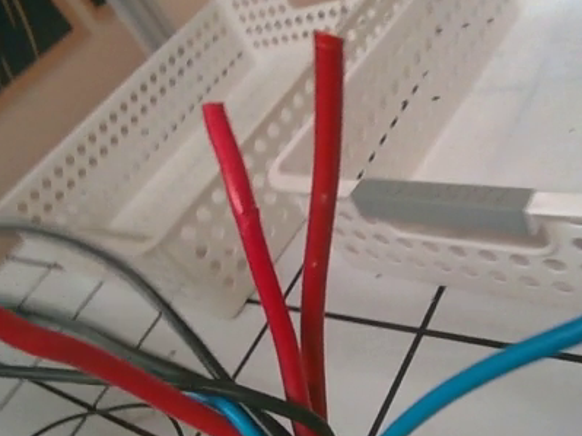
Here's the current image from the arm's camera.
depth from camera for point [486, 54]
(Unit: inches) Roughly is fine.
17 inches
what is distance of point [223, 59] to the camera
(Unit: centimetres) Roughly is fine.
64 centimetres
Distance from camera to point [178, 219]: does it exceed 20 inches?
no
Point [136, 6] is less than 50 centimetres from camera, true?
no
